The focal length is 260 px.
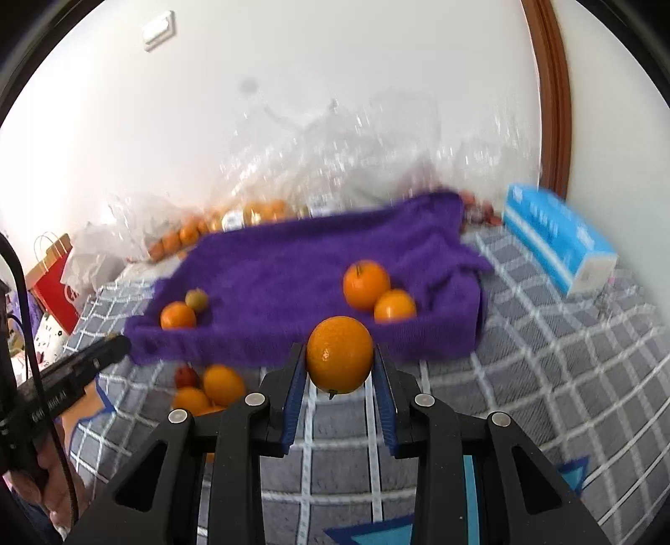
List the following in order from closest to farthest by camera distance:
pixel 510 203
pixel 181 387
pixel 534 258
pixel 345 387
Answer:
1. pixel 345 387
2. pixel 181 387
3. pixel 534 258
4. pixel 510 203

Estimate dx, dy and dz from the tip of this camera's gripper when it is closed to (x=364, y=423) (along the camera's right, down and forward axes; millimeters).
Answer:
(16, 55, 25)

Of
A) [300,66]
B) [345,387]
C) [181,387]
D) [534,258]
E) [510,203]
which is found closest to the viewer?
[345,387]

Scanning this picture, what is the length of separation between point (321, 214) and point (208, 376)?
25.1cm

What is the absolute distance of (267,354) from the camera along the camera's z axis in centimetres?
19.2

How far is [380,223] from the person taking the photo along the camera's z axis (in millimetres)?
332

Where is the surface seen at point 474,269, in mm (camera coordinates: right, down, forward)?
(123, -15, 214)

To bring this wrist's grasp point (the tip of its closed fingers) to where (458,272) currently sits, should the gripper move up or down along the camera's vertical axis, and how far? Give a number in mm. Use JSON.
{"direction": "up", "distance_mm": 48}

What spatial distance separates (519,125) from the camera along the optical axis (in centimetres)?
29.3

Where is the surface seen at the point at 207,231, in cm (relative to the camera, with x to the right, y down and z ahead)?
(-26.2, -10.7, 45.5)

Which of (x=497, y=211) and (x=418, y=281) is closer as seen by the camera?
(x=418, y=281)

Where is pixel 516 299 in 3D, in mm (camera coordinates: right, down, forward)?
(171, 14, 207)

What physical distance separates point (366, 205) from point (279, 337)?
0.850 feet

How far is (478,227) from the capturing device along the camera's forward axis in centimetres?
31.2

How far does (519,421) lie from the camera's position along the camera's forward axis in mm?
122

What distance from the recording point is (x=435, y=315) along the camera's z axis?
17.4 cm

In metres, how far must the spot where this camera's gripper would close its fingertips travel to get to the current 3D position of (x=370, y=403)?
0.062

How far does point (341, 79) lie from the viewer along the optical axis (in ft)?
1.137

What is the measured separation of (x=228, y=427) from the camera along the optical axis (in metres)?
0.061

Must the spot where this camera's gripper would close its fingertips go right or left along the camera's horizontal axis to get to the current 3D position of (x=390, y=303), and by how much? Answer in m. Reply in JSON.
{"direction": "right", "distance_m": 0.038}

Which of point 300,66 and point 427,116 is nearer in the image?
point 427,116

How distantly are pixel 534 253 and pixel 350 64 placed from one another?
416 millimetres

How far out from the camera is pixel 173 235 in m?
0.421

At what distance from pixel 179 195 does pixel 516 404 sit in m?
0.665

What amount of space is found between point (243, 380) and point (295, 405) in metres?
0.136

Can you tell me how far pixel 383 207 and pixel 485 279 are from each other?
0.533 ft

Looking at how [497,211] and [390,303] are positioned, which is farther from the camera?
[497,211]
